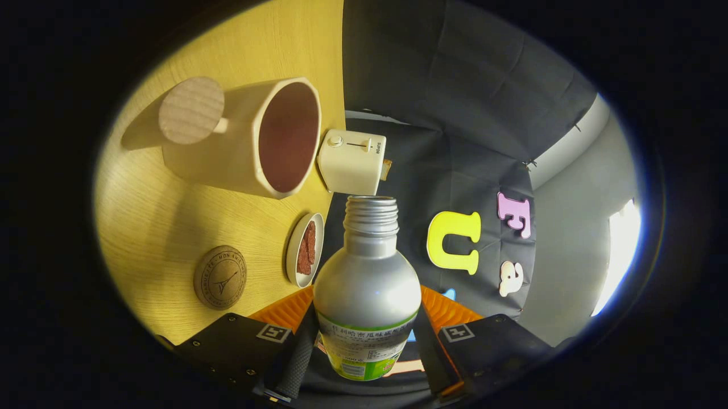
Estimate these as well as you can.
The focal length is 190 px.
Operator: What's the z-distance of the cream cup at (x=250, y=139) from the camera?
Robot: Approximately 5.3 centimetres
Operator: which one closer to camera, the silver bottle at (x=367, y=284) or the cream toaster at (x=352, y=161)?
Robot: The silver bottle
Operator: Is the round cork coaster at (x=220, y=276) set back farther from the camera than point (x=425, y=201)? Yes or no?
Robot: No
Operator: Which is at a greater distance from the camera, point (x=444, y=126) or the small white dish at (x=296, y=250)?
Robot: Point (x=444, y=126)
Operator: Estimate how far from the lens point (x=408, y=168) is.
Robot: Approximately 78.8 centimetres
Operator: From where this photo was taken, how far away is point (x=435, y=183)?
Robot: Approximately 77.9 centimetres
